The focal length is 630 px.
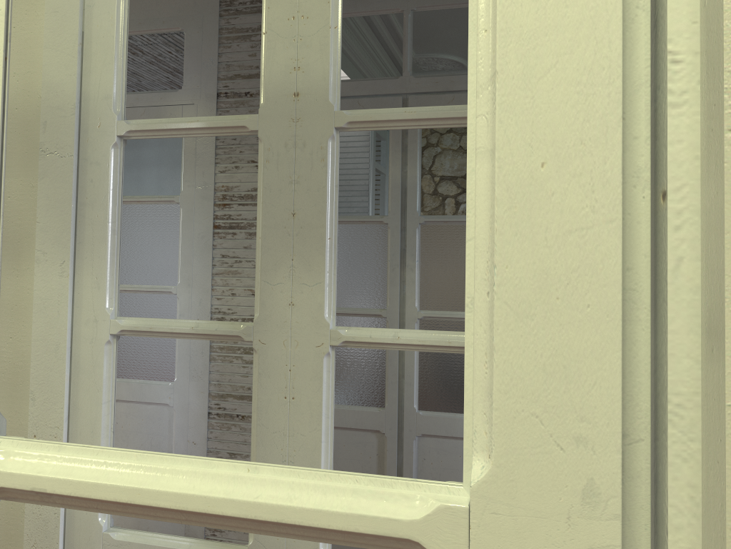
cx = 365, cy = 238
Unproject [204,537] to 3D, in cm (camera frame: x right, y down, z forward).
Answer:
(-75, 139, 295)

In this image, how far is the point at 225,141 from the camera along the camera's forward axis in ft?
9.87

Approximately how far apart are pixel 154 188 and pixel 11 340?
1.74 metres

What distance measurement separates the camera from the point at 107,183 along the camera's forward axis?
140 centimetres

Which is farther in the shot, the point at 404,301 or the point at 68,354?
the point at 404,301

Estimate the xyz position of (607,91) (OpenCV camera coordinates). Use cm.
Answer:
(13, -8, 33)

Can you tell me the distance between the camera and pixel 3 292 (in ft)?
4.78

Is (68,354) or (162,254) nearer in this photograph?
(68,354)

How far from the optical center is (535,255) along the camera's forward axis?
0.34m

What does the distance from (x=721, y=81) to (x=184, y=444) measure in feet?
10.1

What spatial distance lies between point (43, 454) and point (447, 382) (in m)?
2.40

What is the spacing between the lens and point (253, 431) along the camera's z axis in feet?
4.26

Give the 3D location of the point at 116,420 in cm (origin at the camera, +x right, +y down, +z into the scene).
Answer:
(-122, 89, 310)

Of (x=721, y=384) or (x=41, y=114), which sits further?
(x=41, y=114)

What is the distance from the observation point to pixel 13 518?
142 cm

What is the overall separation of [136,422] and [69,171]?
2.01 m

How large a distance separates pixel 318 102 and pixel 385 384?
1756mm

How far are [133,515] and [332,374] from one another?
2.85 ft

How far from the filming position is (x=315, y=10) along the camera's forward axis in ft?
4.25

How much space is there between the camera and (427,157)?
9.08 feet

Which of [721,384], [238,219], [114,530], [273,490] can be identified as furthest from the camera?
[238,219]

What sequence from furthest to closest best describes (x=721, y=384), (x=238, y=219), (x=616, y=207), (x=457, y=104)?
1. (x=238, y=219)
2. (x=457, y=104)
3. (x=616, y=207)
4. (x=721, y=384)

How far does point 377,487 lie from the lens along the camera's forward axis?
0.37 meters
